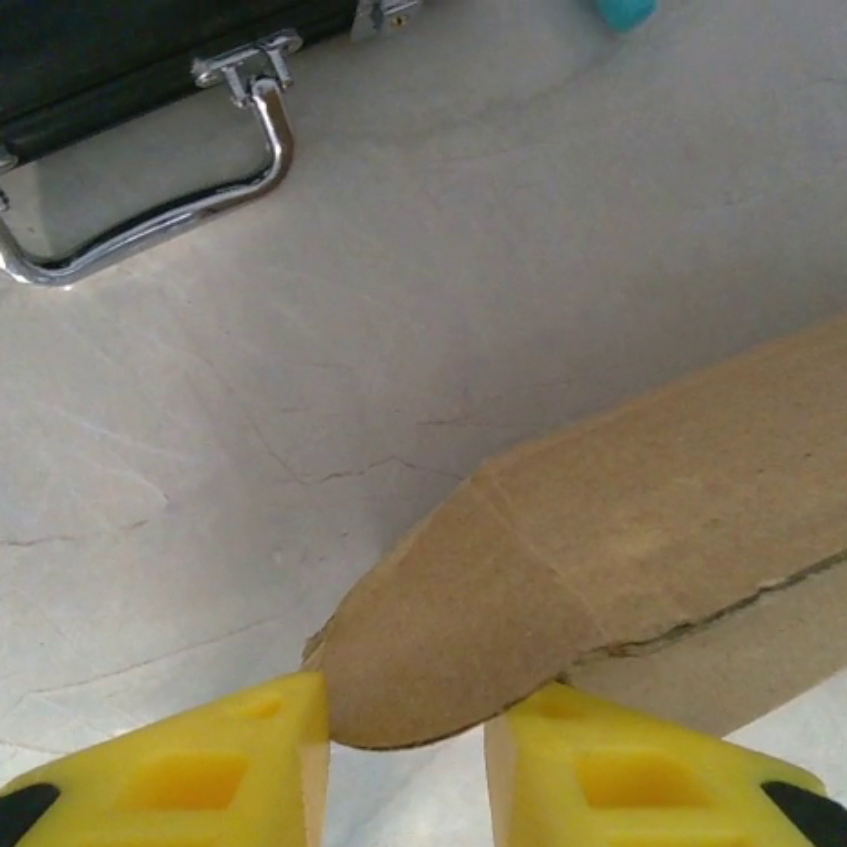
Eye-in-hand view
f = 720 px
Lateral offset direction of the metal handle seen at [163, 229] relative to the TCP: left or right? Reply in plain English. With the gripper as reference, the metal handle seen at [163, 229] sits to the left.
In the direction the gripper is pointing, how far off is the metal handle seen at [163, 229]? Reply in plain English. For the fingertips to be even with the metal handle seen at [163, 229], the arm must advance 7.1 inches.
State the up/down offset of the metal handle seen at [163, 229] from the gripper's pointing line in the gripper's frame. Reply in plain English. Looking through the wrist camera, the vertical separation between the gripper's forward line and the metal handle seen at [163, 229] is 1.2 inches up.
